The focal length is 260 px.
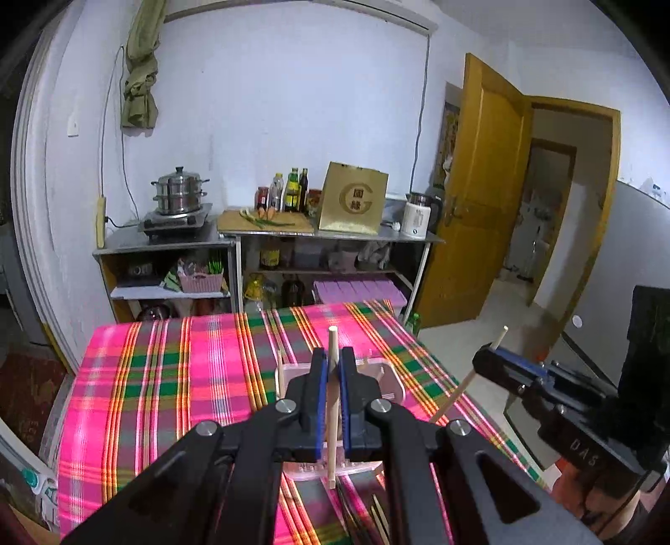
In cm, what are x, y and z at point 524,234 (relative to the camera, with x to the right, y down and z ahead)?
(280.6, -77.5, 291.3)

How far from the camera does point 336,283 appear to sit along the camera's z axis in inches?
61.44

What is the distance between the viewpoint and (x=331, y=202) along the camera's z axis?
1.119 metres

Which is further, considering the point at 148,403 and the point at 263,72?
the point at 263,72

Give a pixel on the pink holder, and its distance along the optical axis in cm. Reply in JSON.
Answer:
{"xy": [390, 384], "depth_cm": 30.5}

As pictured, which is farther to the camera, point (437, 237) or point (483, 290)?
point (483, 290)

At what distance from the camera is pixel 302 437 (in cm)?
6.8

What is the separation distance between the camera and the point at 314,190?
1434 mm

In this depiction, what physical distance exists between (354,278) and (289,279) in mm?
406

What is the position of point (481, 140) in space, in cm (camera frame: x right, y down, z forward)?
(90.8, -89.5, 117.4)

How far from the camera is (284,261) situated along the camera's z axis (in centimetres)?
151.3

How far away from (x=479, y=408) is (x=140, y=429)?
60.7 centimetres

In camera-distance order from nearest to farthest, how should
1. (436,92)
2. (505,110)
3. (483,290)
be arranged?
(505,110) < (436,92) < (483,290)

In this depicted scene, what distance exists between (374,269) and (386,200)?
1.486 ft

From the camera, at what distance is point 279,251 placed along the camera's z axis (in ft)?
4.820

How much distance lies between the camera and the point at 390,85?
1.224m

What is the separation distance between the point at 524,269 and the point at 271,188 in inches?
151.72

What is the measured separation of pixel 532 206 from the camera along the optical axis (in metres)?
2.726

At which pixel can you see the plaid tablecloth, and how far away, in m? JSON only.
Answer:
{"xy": [168, 377], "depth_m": 0.383}
